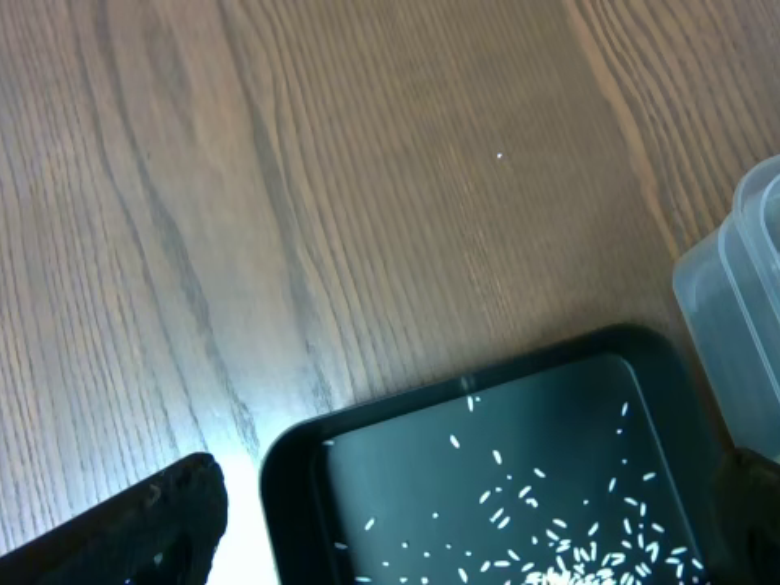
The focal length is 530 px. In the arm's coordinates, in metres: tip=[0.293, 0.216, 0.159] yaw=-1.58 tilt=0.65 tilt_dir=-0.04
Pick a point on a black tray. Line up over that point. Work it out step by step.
Black tray: pixel (369, 463)
Where the gripper would land: (454, 430)
Error right in the image ≈ -0.042 m
Error up in the image ≈ -0.016 m
Image right, in the arm's axes = (cos(yaw), sin(yaw)) = (cos(-1.58), sin(-1.58)) = (-0.009, -1.000)
Image up, in the arm's axes = (-sin(yaw), cos(yaw)) = (1.000, -0.009)
Move = error right · image right + error up · image up = -0.042 · (-0.009, -1.000) + (-0.016) · (1.000, -0.009) = (-0.016, 0.042) m
Goal = tip + move = (0.293, 0.216) + (-0.016, 0.042) = (0.277, 0.258) m
Length of the move = √((-0.016)² + 0.042²) = 0.045 m
Lined up before the move (within 0.02 m)? 0.045 ≥ 0.02, so no
